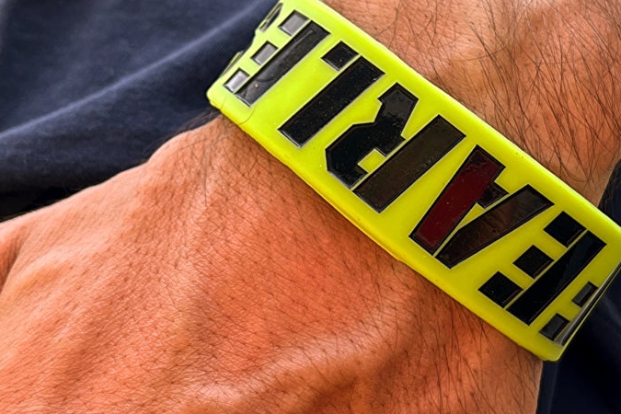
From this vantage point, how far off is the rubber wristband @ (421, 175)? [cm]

17.9

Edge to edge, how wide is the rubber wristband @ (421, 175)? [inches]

0.9

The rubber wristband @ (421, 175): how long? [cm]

6.3

